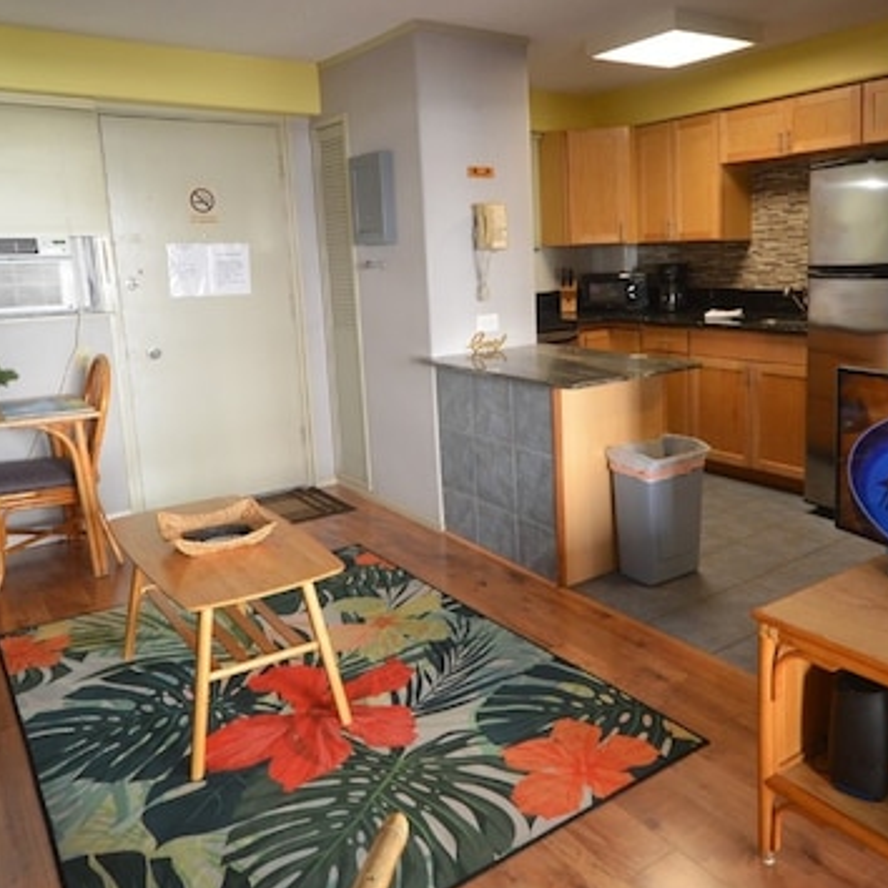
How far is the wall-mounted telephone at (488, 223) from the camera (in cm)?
389.6
